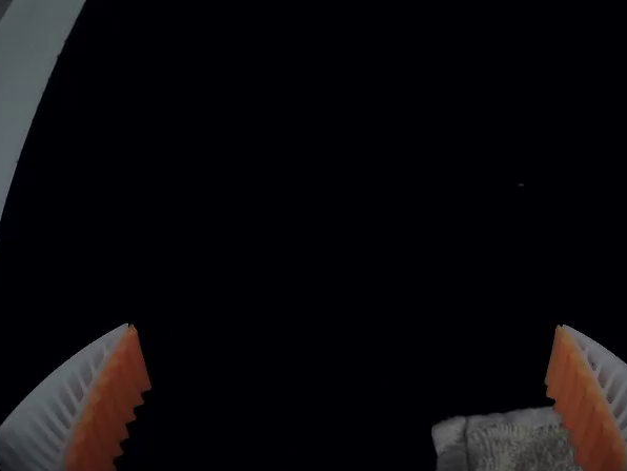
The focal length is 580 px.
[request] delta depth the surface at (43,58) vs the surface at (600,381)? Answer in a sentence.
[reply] Relative to the camera, the surface at (43,58) is deeper than the surface at (600,381) by 14.7 in.
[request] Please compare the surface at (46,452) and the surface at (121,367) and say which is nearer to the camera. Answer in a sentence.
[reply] Between the surface at (46,452) and the surface at (121,367), the lens is nearest to the surface at (46,452).
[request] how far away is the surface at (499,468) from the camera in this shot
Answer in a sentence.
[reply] In this image, the depth of the surface at (499,468) is roughly 7.2 in.
